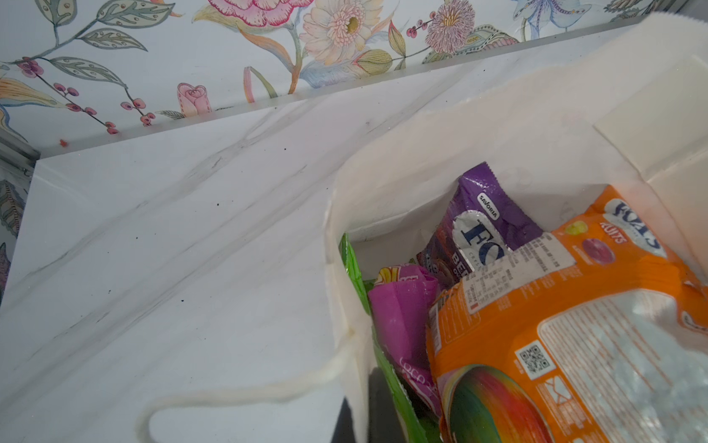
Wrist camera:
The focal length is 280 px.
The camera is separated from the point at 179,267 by 376mm.
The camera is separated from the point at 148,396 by 318mm.
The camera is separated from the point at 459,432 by 139mm.
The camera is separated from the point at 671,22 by 120mm.
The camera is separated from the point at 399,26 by 471mm.
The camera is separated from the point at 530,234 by 213mm.
